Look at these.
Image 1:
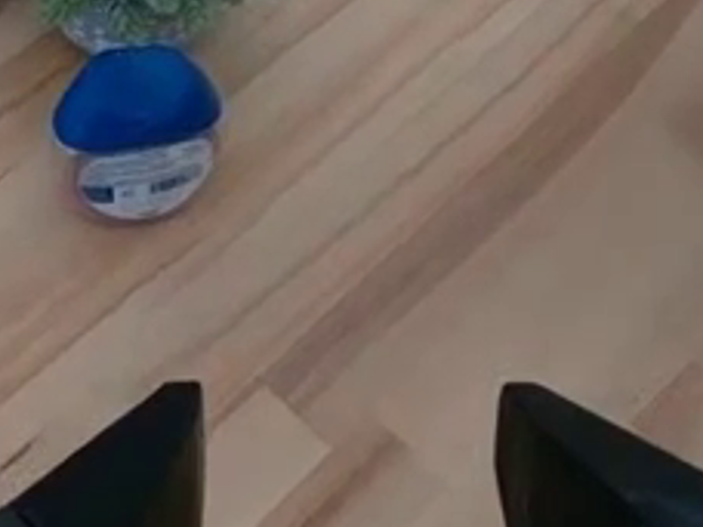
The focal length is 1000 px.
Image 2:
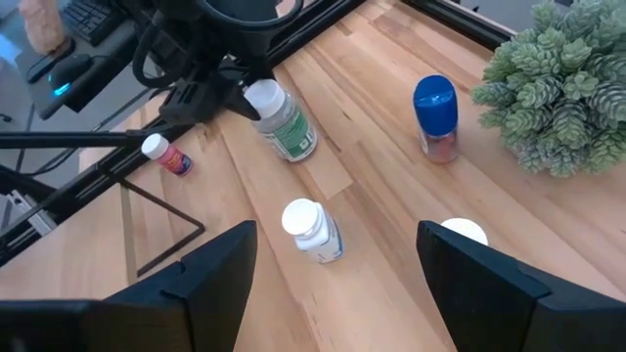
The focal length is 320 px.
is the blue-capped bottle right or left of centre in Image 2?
right
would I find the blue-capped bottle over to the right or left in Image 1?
left
